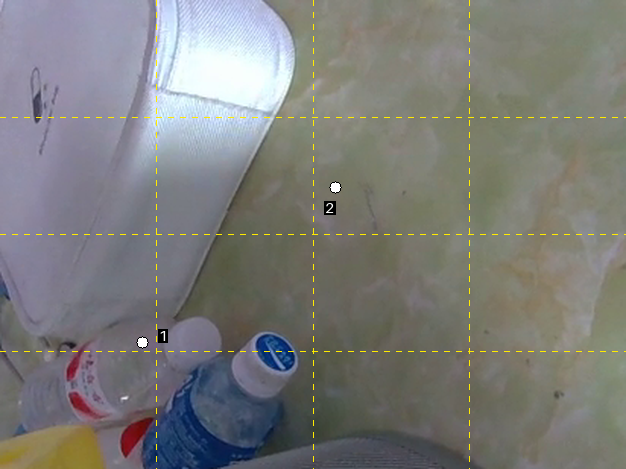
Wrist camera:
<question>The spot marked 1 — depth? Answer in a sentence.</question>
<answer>It's roughly 0.397 m from the lens.</answer>
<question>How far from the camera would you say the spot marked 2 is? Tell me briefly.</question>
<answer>Looks like 0.341 m.</answer>
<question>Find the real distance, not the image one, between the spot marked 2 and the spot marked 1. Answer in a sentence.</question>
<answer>I'd say 0.166 m.</answer>
